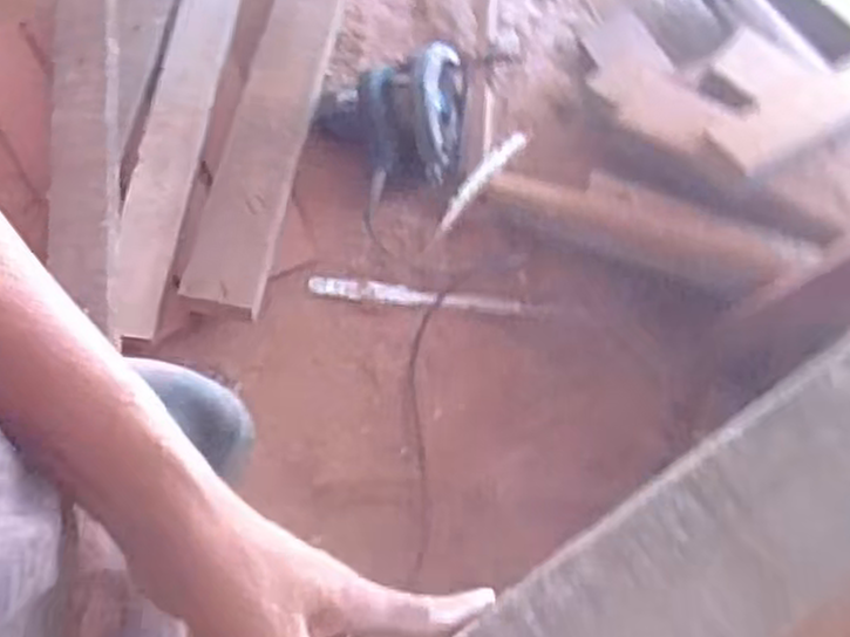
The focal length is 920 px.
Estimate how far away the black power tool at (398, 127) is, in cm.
142.1
